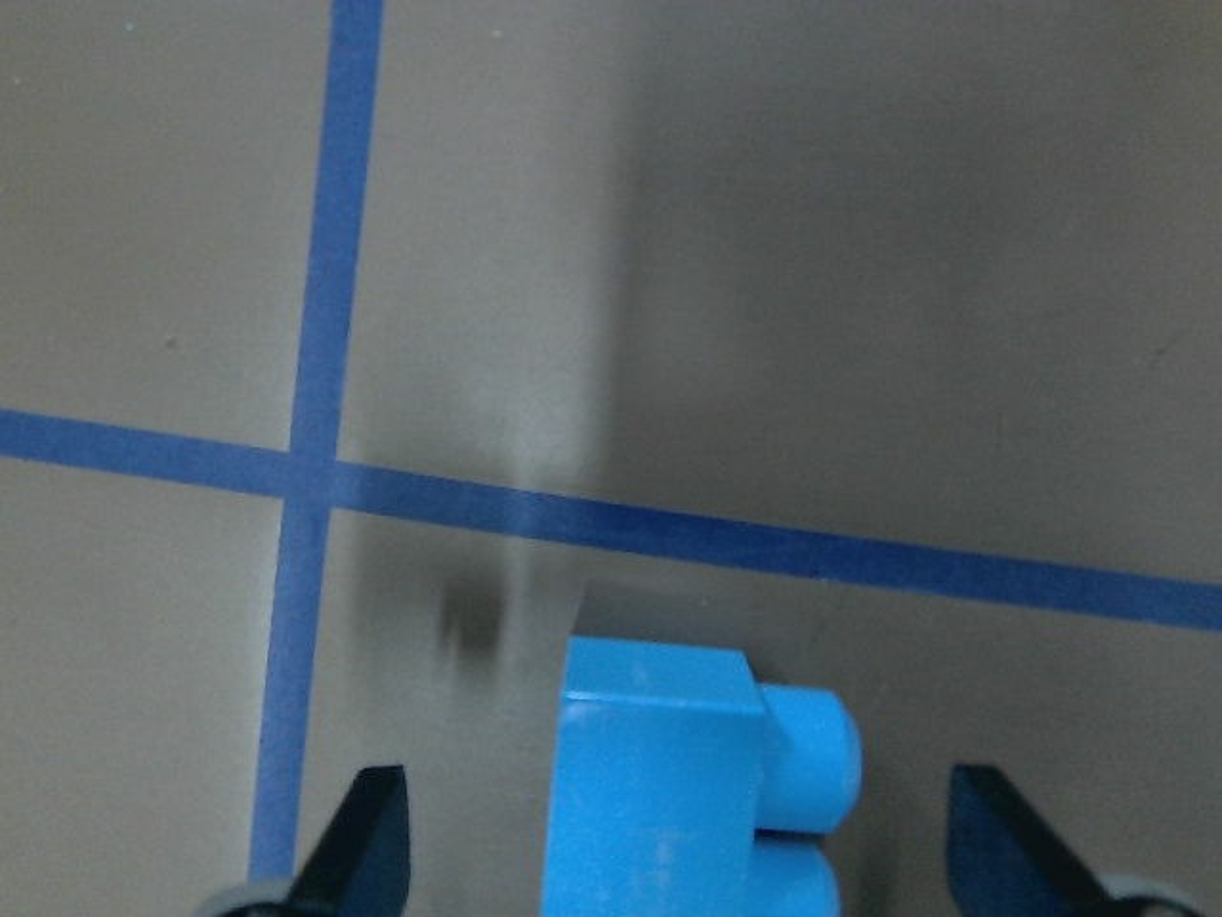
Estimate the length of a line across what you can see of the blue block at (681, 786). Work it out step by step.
True size: about 5.6 cm
Edges: (555, 775), (852, 801)
Size in the image = sqrt((852 - 555)^2 + (801 - 775)^2) = 298 px
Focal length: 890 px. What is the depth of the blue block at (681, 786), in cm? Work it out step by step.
Depth = focal length * true size / size in the image = 890 * 5.6 / 298 = 16.7 cm
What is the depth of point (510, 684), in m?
0.191
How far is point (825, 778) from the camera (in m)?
0.164
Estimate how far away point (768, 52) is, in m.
0.175
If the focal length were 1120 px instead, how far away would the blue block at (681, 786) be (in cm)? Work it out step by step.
Depth = focal length * true size / size in the image = 1120 * 5.6 / 298 = 21.0 cm
